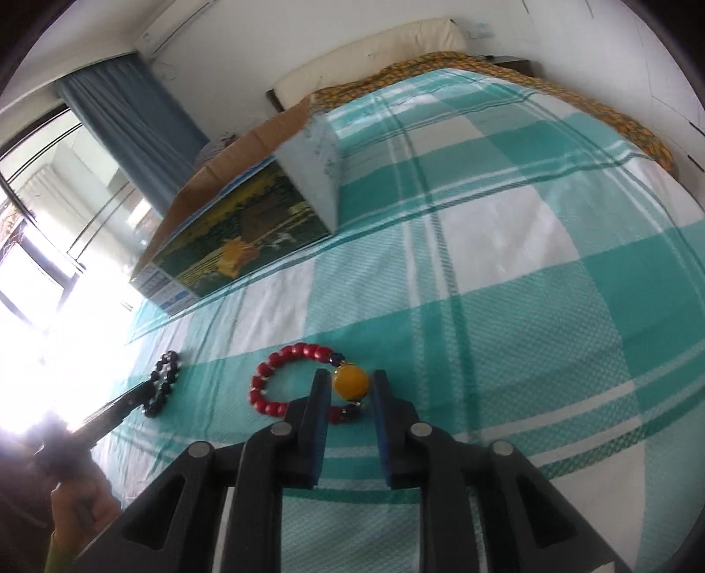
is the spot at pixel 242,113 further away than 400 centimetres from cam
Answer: no
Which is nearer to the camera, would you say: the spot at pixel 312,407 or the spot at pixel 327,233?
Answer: spot at pixel 312,407
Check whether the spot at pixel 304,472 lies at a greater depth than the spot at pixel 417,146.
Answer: no
